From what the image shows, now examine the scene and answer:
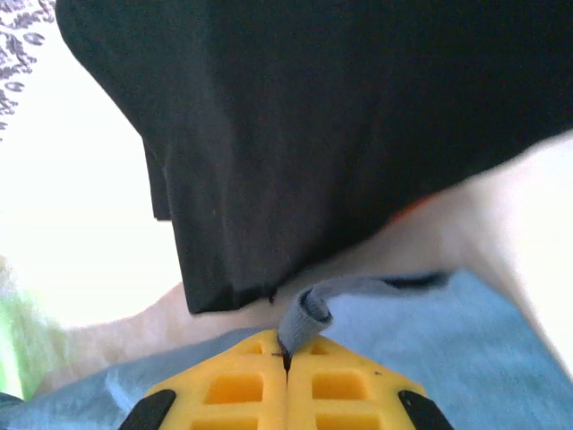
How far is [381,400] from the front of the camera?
6.0cm

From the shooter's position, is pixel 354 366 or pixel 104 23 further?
pixel 104 23

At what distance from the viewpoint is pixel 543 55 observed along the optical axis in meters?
0.09

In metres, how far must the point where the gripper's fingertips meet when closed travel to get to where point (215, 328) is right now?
0.16

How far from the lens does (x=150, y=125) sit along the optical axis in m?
0.22

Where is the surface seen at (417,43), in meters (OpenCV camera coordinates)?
(0.039, -0.052, 0.104)

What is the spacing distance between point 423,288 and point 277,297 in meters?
0.09

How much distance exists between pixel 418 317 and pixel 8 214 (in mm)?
544

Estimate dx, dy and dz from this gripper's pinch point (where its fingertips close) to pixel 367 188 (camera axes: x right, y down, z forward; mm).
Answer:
(27, -46, 29)

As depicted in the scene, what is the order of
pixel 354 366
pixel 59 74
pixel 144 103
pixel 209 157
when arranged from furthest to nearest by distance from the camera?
1. pixel 59 74
2. pixel 144 103
3. pixel 209 157
4. pixel 354 366

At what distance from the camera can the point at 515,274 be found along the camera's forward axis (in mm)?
136

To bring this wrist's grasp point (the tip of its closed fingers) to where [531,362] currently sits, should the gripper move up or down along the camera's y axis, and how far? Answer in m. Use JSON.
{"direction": "down", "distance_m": 0.020}

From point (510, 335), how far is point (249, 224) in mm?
115

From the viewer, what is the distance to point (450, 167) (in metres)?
0.11

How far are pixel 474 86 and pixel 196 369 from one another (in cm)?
10.4

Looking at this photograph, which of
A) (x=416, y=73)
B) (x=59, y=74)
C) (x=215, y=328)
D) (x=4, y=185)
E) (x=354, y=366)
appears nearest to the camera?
(x=354, y=366)

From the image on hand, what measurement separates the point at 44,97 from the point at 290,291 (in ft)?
1.04

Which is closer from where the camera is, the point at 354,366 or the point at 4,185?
the point at 354,366

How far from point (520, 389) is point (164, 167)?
0.21 meters

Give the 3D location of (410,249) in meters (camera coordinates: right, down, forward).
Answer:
(0.056, 0.014, 0.160)

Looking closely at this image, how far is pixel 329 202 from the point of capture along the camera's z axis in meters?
0.13

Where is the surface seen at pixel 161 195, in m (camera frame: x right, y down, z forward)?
(-0.088, -0.016, 0.247)

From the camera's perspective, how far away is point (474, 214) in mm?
143

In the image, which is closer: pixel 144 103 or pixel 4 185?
pixel 144 103

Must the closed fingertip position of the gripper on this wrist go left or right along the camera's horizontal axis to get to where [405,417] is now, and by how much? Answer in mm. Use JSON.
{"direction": "right", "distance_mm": 18}

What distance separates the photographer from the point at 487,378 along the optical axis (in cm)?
14.2

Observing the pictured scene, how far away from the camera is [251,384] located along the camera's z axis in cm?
7.1
